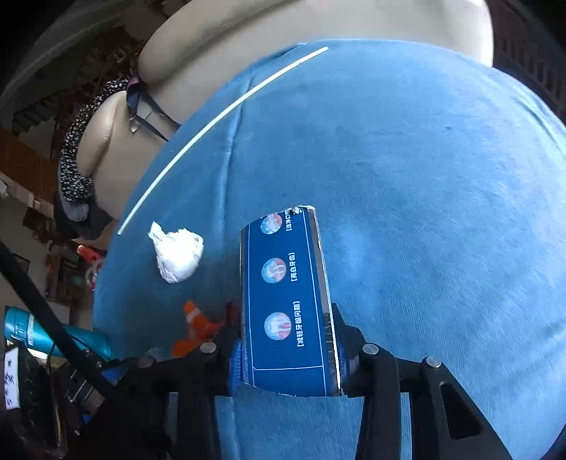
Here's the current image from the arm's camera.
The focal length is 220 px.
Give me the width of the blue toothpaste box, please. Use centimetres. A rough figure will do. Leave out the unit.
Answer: 4
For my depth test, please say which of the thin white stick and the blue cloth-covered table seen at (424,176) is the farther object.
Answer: thin white stick
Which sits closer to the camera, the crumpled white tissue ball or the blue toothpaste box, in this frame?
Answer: blue toothpaste box
